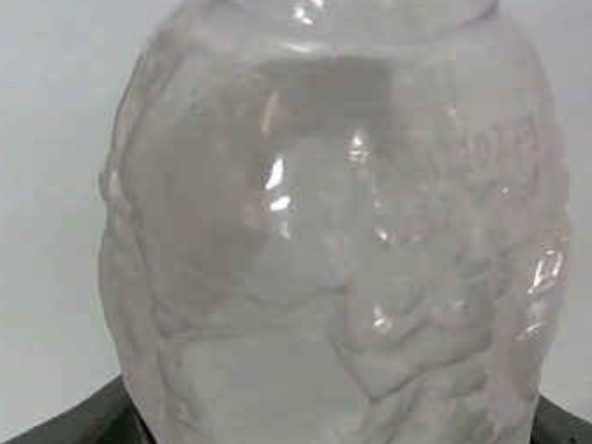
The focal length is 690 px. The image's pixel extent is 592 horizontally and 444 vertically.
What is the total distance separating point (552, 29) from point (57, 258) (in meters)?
0.280

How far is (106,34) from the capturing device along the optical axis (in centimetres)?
32.5

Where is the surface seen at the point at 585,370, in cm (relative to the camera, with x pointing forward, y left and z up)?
(32.0, -14.0, -7.1)

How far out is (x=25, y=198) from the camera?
0.296 m

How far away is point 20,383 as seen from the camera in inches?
10.75

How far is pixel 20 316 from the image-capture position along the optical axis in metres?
0.281

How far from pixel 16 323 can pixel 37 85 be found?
0.345ft

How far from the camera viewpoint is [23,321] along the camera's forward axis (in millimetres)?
280

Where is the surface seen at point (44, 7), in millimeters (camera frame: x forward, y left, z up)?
(323, 112, 95)

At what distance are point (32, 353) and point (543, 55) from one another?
29.2cm

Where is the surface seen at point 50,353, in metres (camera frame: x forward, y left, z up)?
(0.279, 0.099, -0.053)

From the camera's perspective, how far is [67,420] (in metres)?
0.101

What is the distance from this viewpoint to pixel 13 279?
285 mm

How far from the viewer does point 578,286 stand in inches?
13.11

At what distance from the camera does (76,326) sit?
0.283 m
